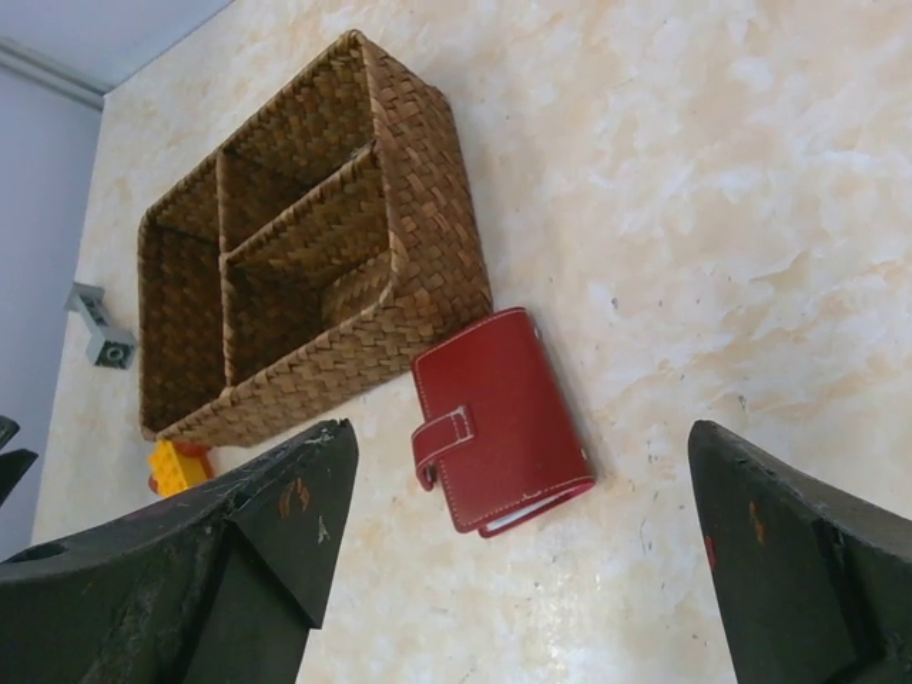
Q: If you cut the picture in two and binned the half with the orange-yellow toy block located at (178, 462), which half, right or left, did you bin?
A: Left
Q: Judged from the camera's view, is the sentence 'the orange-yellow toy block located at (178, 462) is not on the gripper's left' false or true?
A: False
